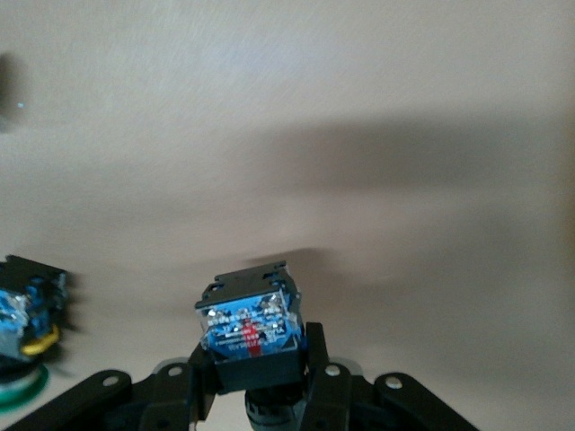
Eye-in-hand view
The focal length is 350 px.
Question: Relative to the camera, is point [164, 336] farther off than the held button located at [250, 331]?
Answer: yep

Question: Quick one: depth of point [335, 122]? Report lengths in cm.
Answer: approximately 15.2 centimeters

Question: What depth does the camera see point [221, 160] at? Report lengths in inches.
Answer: approximately 6.3 inches

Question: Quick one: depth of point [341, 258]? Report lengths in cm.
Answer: approximately 17.3 centimeters

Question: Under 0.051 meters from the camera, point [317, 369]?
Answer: nope

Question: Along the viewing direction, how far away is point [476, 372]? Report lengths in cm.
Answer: approximately 18.7 centimeters

